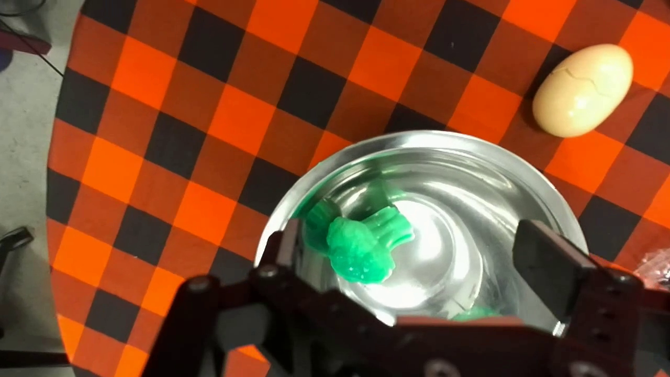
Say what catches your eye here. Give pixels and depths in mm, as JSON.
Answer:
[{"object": "brown egg", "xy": [583, 90], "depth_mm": 239}, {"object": "silver basin", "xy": [429, 138], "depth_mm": 210}]

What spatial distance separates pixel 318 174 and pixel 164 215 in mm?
165

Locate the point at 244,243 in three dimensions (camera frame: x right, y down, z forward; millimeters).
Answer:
(-76, 44, 317)

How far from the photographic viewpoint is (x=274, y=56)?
28.3 centimetres

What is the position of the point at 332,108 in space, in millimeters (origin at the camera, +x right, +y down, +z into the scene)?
(-3, -61, 289)

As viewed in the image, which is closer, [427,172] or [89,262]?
[427,172]

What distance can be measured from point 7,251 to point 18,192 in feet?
0.585

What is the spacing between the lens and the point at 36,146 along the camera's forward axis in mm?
1129

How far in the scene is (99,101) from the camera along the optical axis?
0.298 metres

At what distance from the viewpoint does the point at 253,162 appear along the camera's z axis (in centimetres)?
30.1

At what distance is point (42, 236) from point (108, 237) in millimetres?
1111

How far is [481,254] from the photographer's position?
28.1 centimetres

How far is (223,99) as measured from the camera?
0.292 metres

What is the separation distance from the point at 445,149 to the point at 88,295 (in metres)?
0.323

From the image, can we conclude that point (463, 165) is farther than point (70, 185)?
No

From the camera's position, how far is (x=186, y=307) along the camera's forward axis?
0.099 meters

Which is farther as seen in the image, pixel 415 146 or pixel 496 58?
pixel 496 58

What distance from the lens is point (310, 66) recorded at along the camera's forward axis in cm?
28.3
